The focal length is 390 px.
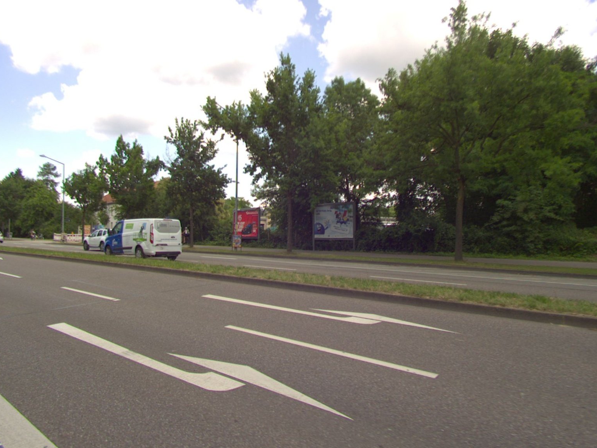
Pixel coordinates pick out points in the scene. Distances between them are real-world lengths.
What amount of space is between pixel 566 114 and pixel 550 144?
14.9ft

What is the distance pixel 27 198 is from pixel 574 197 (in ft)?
290

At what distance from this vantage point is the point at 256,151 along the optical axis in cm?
2282

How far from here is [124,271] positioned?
40.1 feet

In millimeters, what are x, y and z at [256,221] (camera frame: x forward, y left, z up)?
(36043, 3963, 247)

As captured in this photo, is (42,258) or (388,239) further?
(388,239)

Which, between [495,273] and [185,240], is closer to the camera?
[495,273]

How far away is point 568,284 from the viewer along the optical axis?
1160 centimetres

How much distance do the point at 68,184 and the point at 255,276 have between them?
3996cm

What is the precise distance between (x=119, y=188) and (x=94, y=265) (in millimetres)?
24482

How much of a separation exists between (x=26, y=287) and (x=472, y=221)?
1157 inches

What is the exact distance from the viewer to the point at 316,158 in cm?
2148

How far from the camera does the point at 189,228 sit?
17.5m

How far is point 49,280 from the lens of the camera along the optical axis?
1019 centimetres

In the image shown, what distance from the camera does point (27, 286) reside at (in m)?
9.27

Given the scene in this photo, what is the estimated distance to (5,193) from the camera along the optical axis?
60.6 meters

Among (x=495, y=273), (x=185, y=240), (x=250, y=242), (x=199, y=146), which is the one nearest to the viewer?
(x=495, y=273)

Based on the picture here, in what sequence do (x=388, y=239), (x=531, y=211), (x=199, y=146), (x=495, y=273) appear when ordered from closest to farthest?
(x=495, y=273)
(x=531, y=211)
(x=388, y=239)
(x=199, y=146)

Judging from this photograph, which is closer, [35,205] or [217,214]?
[217,214]

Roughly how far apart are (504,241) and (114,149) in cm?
3336

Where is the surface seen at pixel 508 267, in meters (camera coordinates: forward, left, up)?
(16.39, -8.46, -1.70)

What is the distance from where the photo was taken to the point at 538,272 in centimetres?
1556

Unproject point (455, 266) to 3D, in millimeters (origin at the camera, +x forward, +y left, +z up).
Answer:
(17314, -6734, -1786)
